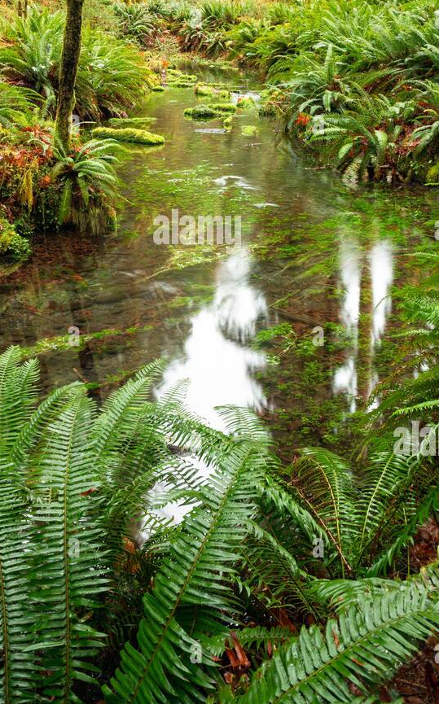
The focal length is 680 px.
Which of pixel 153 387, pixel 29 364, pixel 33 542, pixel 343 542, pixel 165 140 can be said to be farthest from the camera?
pixel 165 140

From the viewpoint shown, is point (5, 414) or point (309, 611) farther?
point (5, 414)

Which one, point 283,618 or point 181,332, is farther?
point 181,332

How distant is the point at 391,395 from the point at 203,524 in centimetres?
143

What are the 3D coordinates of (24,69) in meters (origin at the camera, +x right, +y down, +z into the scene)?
(-2.83, -4.08, 9.29)

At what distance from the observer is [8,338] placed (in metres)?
4.60

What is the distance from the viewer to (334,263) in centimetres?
569

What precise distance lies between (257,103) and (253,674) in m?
12.2

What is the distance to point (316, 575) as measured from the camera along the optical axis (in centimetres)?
233

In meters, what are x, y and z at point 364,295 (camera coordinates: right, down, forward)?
(1.08, -0.43, 5.06)

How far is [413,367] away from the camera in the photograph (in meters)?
3.94

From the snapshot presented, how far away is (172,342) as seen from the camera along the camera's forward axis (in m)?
4.58

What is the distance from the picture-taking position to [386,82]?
917 cm

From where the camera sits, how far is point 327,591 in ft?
6.26

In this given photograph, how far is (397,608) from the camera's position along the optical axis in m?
1.62

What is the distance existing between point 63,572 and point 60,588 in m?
0.04

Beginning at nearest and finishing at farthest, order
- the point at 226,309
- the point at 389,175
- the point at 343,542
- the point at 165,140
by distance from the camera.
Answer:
1. the point at 343,542
2. the point at 226,309
3. the point at 389,175
4. the point at 165,140

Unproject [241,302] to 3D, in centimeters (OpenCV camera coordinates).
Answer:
(17, -38, 513)

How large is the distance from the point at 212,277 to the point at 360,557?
11.7 ft

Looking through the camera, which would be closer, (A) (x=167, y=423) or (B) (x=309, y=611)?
(B) (x=309, y=611)

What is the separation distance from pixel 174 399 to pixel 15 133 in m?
4.80

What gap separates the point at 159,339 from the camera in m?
4.61

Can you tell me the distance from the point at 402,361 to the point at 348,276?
150 cm
